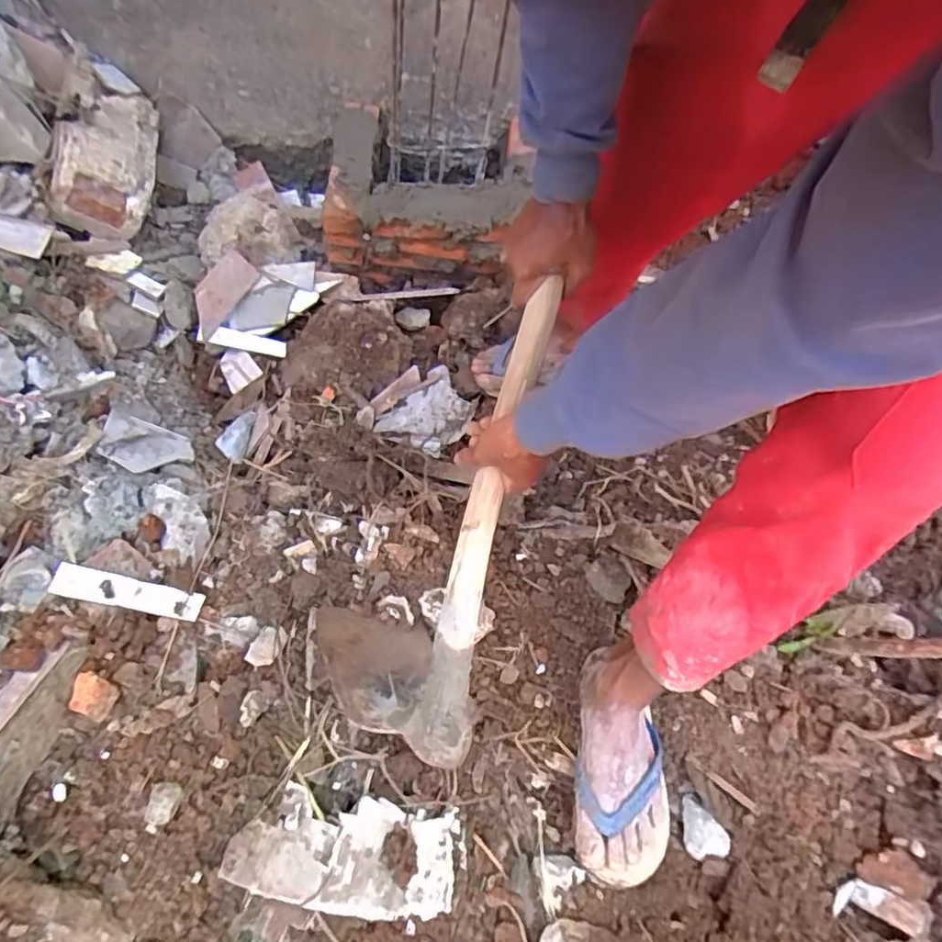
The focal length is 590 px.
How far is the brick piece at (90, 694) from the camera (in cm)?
70.2
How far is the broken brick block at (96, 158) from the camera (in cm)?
117.7
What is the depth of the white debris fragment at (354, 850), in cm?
66.7
